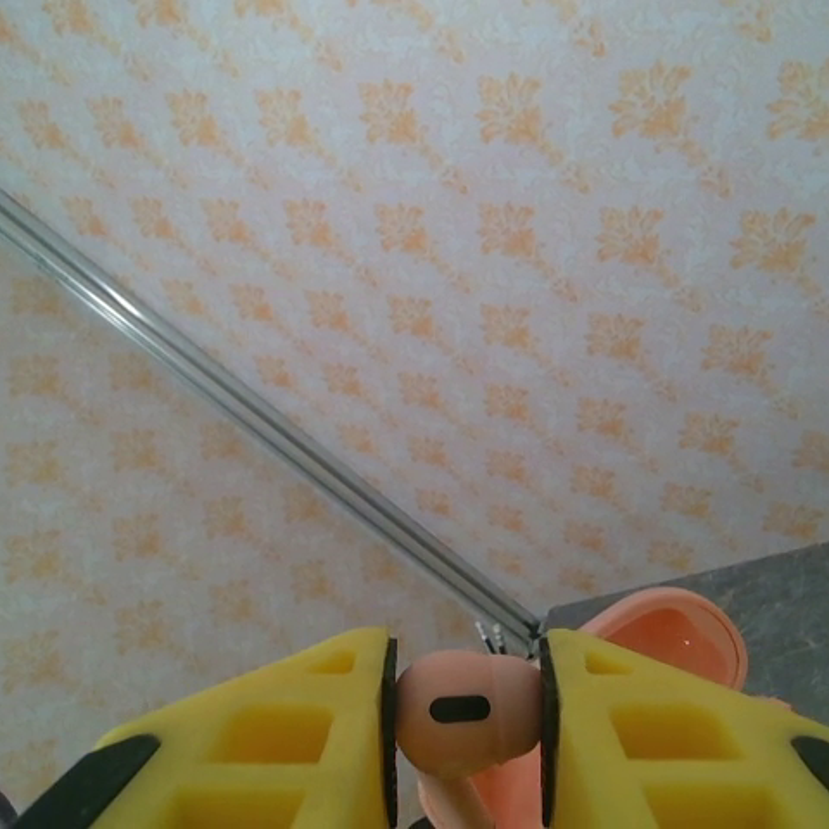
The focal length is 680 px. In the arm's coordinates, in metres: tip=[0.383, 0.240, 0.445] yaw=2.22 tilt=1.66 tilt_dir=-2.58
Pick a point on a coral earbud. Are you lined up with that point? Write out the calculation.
Coral earbud: at (468, 707)
Where the gripper would land if lowered vertically: (475, 662)
Gap right in the picture ≈ 0.000 m
Gap up in the picture ≈ -0.009 m
Picture right, in the arm's axes = (cos(yaw), sin(yaw)) = (cos(2.22), sin(2.22)) = (-0.605, 0.797)
Picture up, in the arm's axes = (-sin(yaw), cos(yaw)) = (-0.797, -0.605)
Move = gap right * picture right + gap up * picture up = 0.000 * (-0.605, 0.797) + (-0.009) * (-0.797, -0.605) = (0.007, 0.005) m
Goal = tip + move = (0.383, 0.240) + (0.007, 0.005) = (0.390, 0.245) m
Length of the move = sqrt(0.007^2 + 0.005^2) = 0.009 m
Lined up (within 0.02 m)? 0.009 < 0.02, so yes
